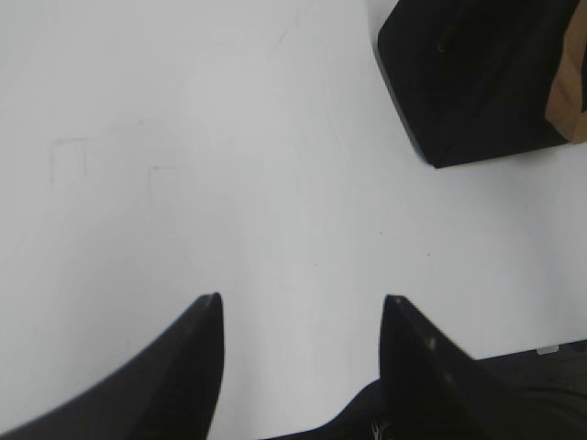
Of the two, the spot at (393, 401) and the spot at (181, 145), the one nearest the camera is the spot at (393, 401).
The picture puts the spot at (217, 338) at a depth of 11 cm.
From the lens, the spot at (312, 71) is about 45 cm away.
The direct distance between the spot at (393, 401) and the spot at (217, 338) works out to 4 cm.
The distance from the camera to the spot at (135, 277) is 36 cm.
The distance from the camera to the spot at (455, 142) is 38 cm.
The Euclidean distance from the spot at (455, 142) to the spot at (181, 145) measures 24 cm.
